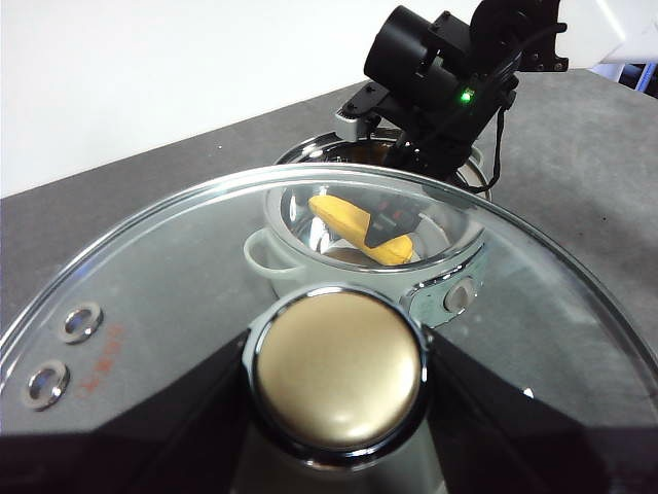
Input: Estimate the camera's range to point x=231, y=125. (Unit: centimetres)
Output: Roughly 85.3 centimetres.
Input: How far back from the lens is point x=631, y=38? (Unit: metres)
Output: The camera is 0.311 metres from point x=631, y=38.
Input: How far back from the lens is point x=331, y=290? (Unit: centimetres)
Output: Close to 11.2 centimetres.
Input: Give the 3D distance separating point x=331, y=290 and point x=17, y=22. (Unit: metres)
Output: That's roughly 0.688 metres.
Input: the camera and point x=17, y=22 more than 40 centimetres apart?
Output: Yes
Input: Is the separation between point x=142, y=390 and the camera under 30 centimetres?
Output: Yes
